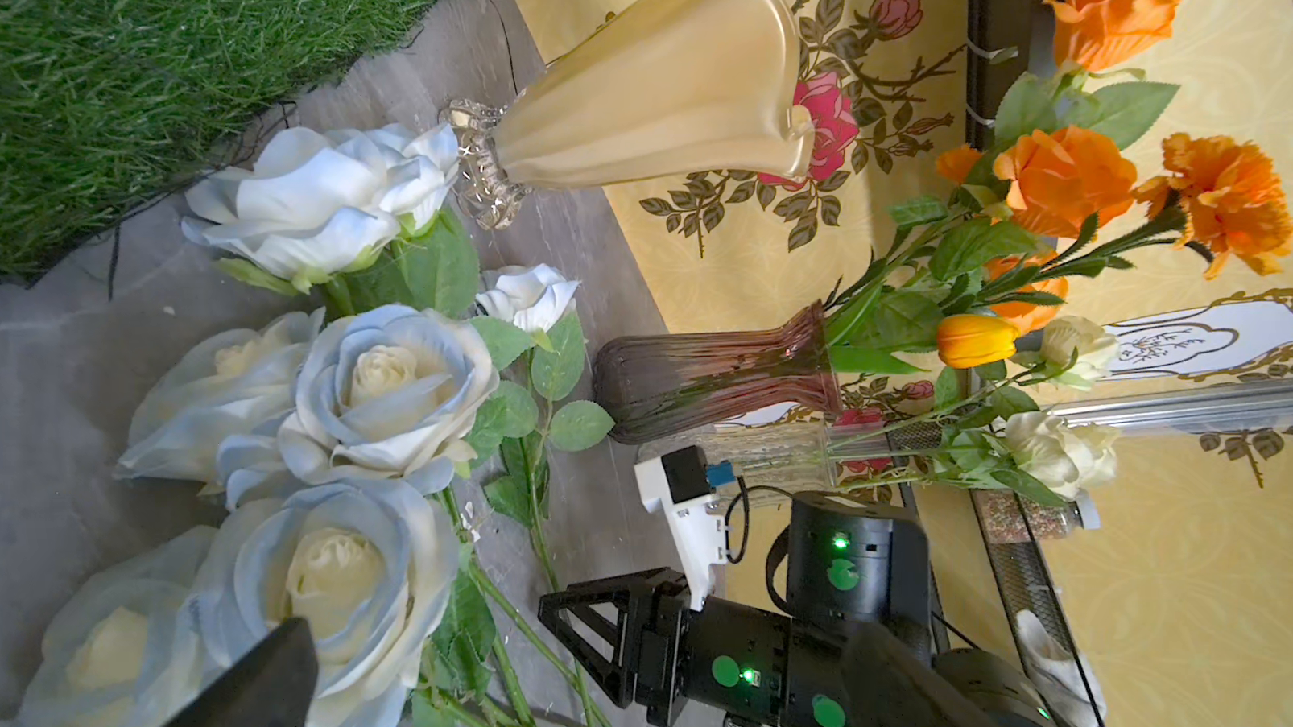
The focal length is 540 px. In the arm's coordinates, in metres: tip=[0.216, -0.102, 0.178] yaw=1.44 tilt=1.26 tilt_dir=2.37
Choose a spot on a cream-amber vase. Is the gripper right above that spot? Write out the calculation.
Cream-amber vase: pixel (671, 95)
Where the gripper would land: (184, 629)
Error right in the picture ≈ 0.133 m
Error up in the picture ≈ 0.251 m
Picture right, in the arm's axes = (cos(yaw), sin(yaw)) = (cos(1.44), sin(1.44)) = (0.130, 0.991)
Picture up, in the arm's axes = (-sin(yaw), cos(yaw)) = (-0.991, 0.130)
Move = error right · picture right + error up · picture up = 0.133 · (0.130, 0.991) + 0.251 · (-0.991, 0.130) = (-0.231, 0.164) m
Goal = tip + move = (0.216, -0.102) + (-0.231, 0.164) = (-0.015, 0.062) m
Length of the move = √((-0.231)² + 0.164²) = 0.283 m
Lined up (within 0.02 m)? 0.283 ≥ 0.02, so no
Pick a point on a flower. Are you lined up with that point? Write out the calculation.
Flower: pixel (1117, 11)
Where the gripper would land: (184, 629)
Error right in the picture ≈ 0.239 m
Error up in the picture ≈ 0.291 m
Picture right, in the arm's axes = (cos(yaw), sin(yaw)) = (cos(1.44), sin(1.44)) = (0.130, 0.991)
Picture up, in the arm's axes = (-sin(yaw), cos(yaw)) = (-0.991, 0.130)
Move = error right · picture right + error up · picture up = 0.239 · (0.130, 0.991) + 0.291 · (-0.991, 0.130) = (-0.257, 0.275) m
Goal = tip + move = (0.216, -0.102) + (-0.257, 0.275) = (-0.041, 0.173) m
Length of the move = √((-0.257)² + 0.275²) = 0.376 m
Lined up (within 0.02 m)? 0.376 ≥ 0.02, so no
